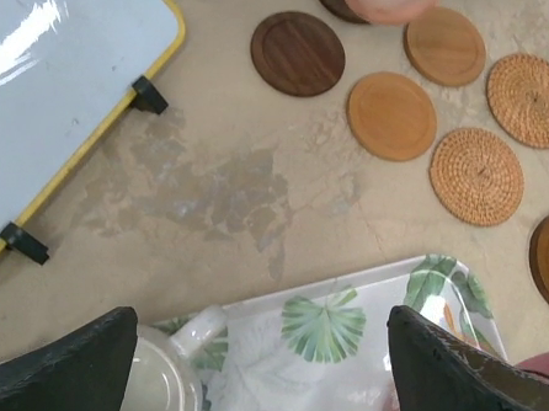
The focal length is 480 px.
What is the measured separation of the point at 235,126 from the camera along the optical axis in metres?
0.425

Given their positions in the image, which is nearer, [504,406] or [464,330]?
[504,406]

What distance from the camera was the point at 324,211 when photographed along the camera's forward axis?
41.7 centimetres

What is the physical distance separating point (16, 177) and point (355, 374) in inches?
11.41

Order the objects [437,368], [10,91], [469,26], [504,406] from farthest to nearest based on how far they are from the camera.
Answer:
[469,26] → [10,91] → [437,368] → [504,406]

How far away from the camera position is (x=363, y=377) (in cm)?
37.2

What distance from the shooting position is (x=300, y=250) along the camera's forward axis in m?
0.402

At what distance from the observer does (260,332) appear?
1.208ft

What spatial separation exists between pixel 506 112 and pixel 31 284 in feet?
1.513

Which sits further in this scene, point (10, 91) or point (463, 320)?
point (463, 320)

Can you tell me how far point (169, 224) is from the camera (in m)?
0.387

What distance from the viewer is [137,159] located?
0.399 meters

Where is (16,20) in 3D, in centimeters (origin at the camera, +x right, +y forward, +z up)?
(-17.5, 33.6, 12.5)

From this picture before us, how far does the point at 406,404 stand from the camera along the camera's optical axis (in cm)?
12.3

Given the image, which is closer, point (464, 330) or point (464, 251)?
point (464, 330)

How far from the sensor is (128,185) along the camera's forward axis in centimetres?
39.1

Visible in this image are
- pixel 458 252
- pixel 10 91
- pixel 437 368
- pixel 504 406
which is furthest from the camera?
pixel 458 252

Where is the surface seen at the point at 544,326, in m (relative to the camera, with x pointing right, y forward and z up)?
(0.249, 0.424, -0.111)

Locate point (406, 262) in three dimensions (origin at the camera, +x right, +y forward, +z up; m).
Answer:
(0.112, 0.401, -0.049)

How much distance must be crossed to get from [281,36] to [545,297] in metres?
0.346

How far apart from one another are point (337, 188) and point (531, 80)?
255mm

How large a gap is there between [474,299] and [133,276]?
0.939 feet

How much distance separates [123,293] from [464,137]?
34.2cm
